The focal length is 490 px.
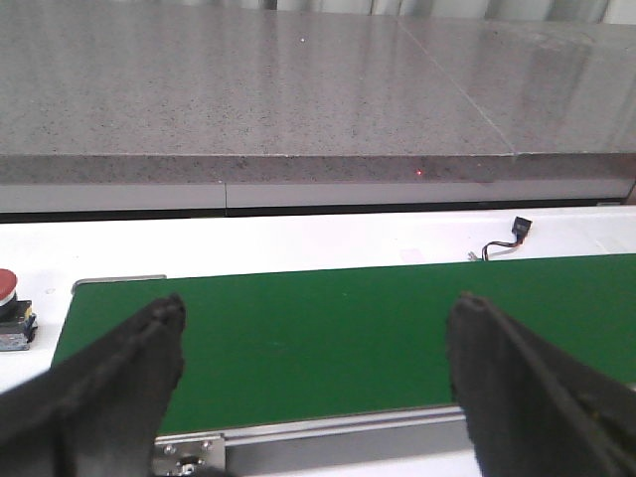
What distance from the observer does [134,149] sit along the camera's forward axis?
57.1 centimetres

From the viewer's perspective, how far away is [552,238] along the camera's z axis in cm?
65.3

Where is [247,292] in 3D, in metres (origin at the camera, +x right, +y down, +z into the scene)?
(-0.064, 0.069, 0.443)

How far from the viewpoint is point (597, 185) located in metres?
0.708

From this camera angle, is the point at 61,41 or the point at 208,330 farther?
the point at 61,41

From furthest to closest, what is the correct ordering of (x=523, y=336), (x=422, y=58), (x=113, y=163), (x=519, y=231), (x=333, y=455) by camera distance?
(x=422, y=58) → (x=519, y=231) → (x=113, y=163) → (x=333, y=455) → (x=523, y=336)

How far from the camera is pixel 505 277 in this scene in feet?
1.578

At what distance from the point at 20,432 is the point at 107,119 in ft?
2.049

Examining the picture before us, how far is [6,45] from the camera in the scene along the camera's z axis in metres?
0.789

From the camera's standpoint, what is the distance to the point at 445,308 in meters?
0.443

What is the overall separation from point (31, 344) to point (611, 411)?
0.510m

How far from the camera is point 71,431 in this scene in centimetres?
7.0

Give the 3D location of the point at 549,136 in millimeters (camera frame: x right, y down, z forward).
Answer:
(320, -111, 683)

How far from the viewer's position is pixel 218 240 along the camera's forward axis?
23.52 inches

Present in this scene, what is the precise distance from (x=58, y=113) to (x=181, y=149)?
180 mm

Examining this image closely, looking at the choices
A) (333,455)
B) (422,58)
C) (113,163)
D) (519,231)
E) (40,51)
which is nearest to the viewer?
(333,455)

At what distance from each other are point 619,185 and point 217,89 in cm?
60.5

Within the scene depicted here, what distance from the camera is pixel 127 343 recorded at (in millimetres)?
90

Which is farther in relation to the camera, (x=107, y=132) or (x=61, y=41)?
(x=61, y=41)

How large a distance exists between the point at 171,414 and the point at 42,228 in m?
0.356

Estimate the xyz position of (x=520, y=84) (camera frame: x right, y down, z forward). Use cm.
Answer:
(34.2, -22.4, 83.4)

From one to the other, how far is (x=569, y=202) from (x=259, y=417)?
1.894ft

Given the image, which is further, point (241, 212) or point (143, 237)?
point (241, 212)
